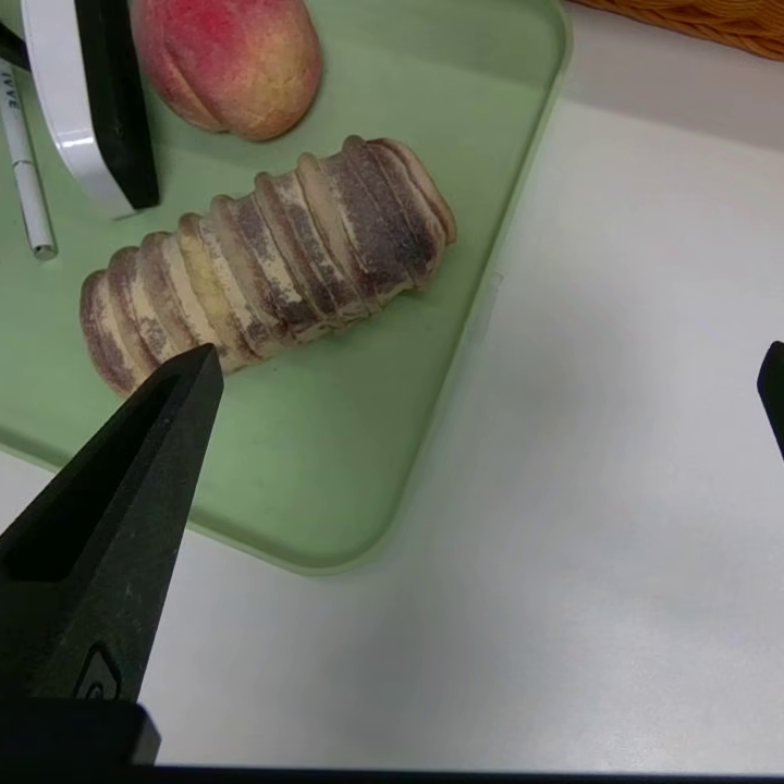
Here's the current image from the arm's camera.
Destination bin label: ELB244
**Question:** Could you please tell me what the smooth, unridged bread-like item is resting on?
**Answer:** The bread-like item is actually ridged rather than smooth, and it is resting on a tray.

**Question:** What's the depth of the bread roll near (269,256) in this frame? I need it in centimeters. Number only.
**Answer:** 26.2

**Question:** Next: overall length of the bread roll near (269,256). I need it in centimeters. Number only.
**Answer:** 15.1

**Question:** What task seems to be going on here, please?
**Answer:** Probably picking or placing tabletop items

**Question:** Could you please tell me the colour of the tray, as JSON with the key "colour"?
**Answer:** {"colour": "green"}

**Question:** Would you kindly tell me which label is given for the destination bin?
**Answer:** ELB244

**Question:** Test: the bread roll near (269,256) width greater than 4 cm? (Y/N)
**Answer:** Y.

